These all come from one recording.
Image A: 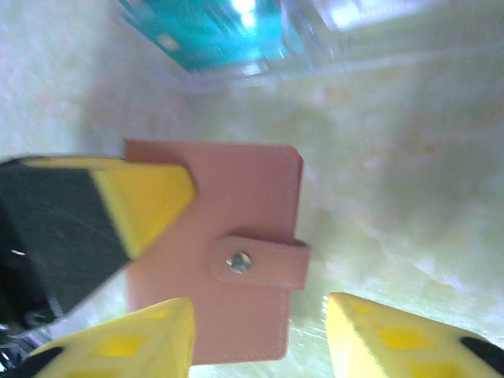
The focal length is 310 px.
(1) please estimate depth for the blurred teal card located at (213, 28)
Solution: The camera is 157 mm from the blurred teal card located at (213, 28).
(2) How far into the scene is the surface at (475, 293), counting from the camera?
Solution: Estimated at 124 mm.
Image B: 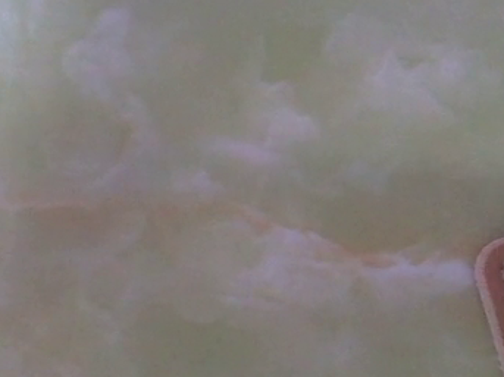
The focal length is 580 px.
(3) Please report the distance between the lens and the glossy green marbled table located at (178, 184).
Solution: Looks like 95 mm.
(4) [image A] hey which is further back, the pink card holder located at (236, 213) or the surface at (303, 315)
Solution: I'd go with the surface at (303, 315).
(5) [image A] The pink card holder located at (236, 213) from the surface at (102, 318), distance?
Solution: Looks like 240 mm.
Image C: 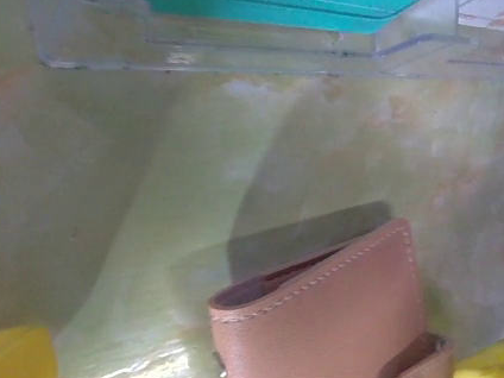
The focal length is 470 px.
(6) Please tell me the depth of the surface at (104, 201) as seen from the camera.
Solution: Somewhere near 106 mm.
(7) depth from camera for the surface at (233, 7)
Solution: Approximately 111 mm.
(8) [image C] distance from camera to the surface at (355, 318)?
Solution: I'd say 130 mm.
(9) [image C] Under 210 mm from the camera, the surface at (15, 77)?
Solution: Yes
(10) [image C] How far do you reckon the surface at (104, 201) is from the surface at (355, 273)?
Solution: Just about 69 mm.
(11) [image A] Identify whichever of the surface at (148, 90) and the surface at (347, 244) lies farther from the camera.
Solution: The surface at (148, 90) sits farther back.
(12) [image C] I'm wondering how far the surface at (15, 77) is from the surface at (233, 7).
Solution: 50 mm
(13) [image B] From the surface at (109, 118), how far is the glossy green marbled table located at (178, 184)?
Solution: 16 mm or so.
